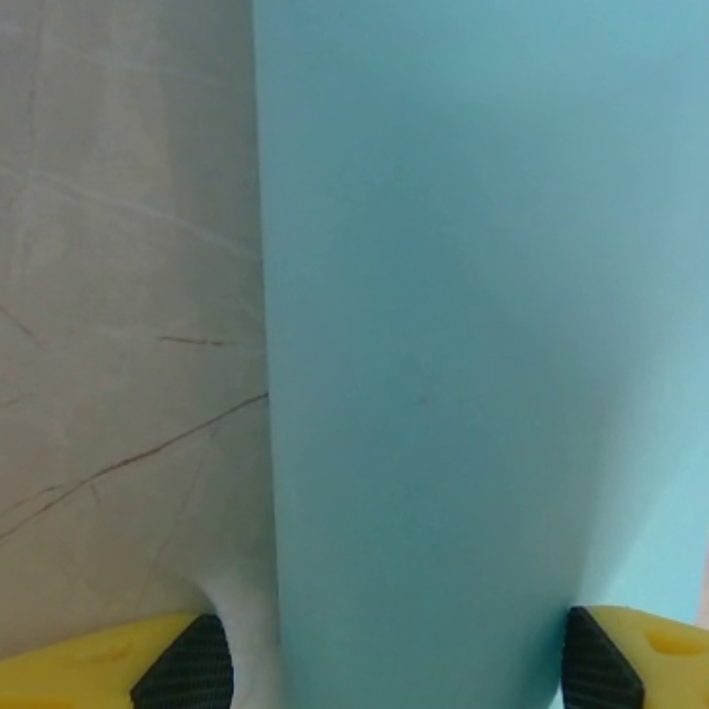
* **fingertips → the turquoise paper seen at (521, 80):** 6.7cm
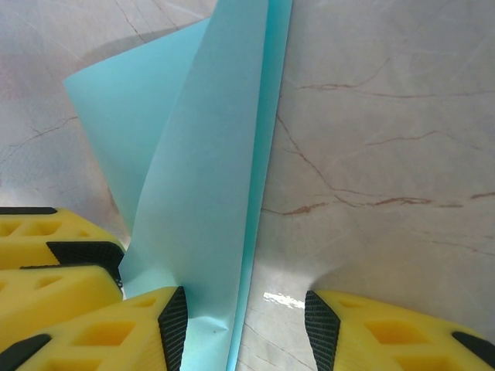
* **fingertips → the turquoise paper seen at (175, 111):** 6.0cm
